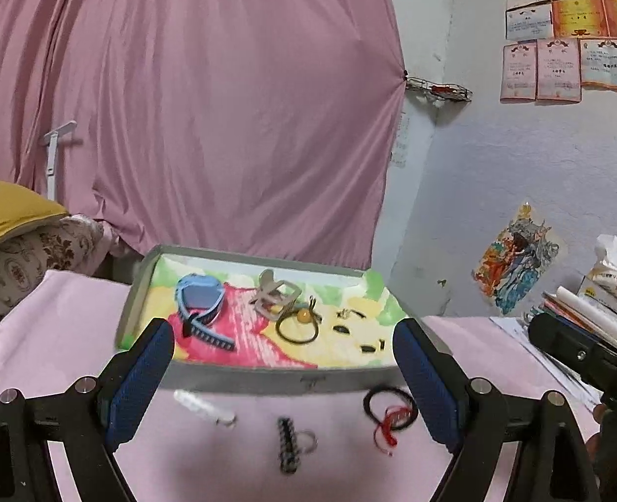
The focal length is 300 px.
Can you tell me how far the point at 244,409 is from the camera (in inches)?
8.82

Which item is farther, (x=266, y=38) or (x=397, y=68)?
(x=397, y=68)

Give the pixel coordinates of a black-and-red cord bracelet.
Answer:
(390, 408)

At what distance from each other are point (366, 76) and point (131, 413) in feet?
4.591

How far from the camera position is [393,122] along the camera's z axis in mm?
1291

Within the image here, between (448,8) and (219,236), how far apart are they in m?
1.757

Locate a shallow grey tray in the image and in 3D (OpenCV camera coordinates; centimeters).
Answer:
(259, 380), at (-3.8, 10.6, 23.0)

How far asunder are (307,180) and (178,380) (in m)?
1.160

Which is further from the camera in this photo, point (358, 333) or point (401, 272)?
point (401, 272)

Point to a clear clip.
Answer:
(205, 406)

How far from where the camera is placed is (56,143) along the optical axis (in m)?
0.887

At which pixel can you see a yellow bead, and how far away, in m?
[304,314], 0.371 m

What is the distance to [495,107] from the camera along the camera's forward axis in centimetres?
99.4

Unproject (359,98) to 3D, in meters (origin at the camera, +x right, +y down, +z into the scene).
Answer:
(0.238, -0.663, 1.203)

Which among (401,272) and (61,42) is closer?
(61,42)

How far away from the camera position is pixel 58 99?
84.7cm

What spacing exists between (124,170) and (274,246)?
2.455 ft

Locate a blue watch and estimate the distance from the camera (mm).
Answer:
[200, 302], 315 mm

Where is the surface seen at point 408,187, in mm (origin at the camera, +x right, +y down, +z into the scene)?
(514, -318, 1464)

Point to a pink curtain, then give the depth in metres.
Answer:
(180, 95), 1.021 metres

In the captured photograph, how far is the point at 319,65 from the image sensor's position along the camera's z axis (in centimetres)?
109.8

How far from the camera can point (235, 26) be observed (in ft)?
3.126

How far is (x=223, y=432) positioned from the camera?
0.639ft
